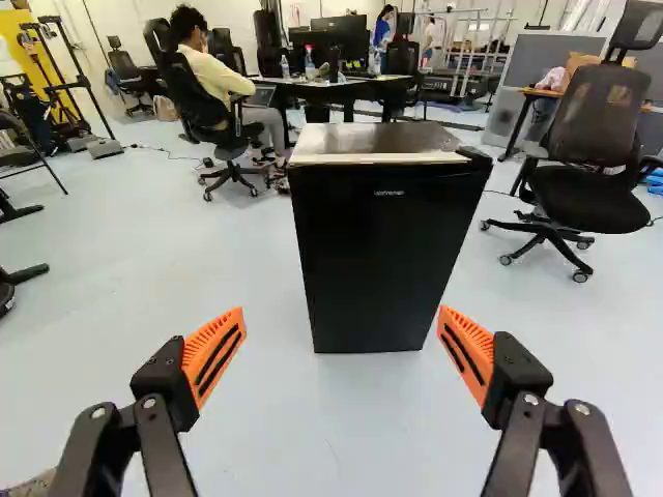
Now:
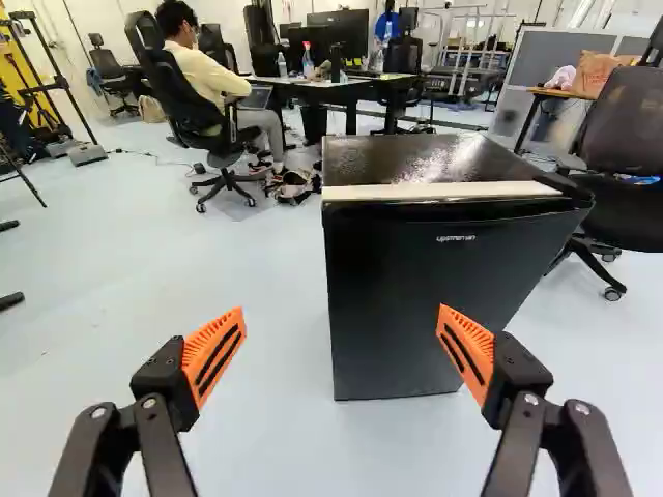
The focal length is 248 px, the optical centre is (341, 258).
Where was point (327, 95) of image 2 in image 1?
[326, 95]
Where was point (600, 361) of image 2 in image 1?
[559, 332]
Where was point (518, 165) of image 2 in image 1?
[450, 142]
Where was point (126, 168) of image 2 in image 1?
[141, 161]
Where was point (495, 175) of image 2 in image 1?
[429, 148]
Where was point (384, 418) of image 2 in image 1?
[357, 368]
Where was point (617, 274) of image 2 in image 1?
[587, 259]
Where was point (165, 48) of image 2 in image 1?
[178, 51]
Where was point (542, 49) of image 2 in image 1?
[535, 51]
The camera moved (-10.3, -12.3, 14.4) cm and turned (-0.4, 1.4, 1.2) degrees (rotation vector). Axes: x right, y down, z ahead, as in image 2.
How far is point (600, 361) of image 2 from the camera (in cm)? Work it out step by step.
Same point in image 1: (559, 332)
Lens distortion: too large to triangulate
Estimated depth ≈ 100.7 cm
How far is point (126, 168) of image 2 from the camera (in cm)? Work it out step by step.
Same point in image 1: (141, 161)
Lens distortion: small
Without the rotation = (141, 161) rotated by (0.4, -1.4, -1.2) degrees = (128, 161)
Shift in y = 161 - 168 = -7 px, too small to triangulate
Estimated depth ≈ 280.7 cm
